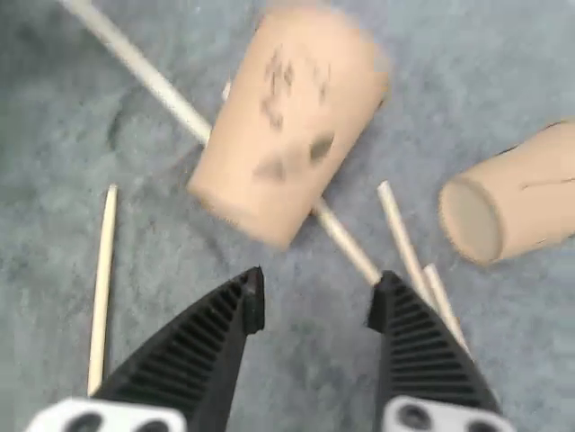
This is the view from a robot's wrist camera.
Locate a chopstick with one point.
[347, 248]

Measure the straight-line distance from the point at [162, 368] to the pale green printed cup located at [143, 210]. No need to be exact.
The camera can't see the pale green printed cup from here.

Where in the image do you see a paper cup, and how far from the camera (in centimetres)?
[287, 134], 18 cm

Check whether the distance from the camera to the point at [264, 354] is below 30 cm.
Yes.

